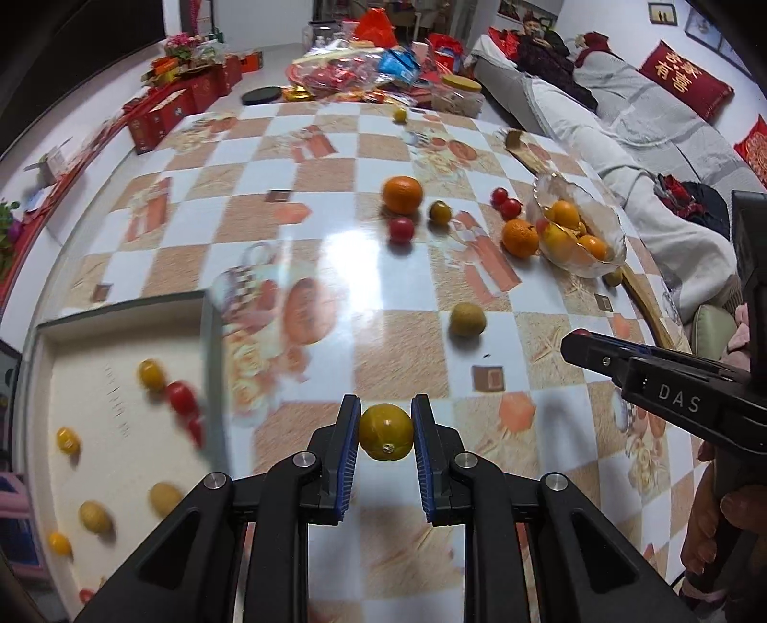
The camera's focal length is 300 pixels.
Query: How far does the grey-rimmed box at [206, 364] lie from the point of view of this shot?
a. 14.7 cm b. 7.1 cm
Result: a. 14.7 cm
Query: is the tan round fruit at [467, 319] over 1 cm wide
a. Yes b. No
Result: a. Yes
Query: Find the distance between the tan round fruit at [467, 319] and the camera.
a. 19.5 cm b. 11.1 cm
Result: a. 19.5 cm
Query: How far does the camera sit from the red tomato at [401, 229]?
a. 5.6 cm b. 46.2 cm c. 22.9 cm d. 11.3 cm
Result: c. 22.9 cm
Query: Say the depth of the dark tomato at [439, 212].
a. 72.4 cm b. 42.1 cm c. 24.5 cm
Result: c. 24.5 cm
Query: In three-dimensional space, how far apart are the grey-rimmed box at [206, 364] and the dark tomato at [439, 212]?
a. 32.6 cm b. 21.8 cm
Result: b. 21.8 cm
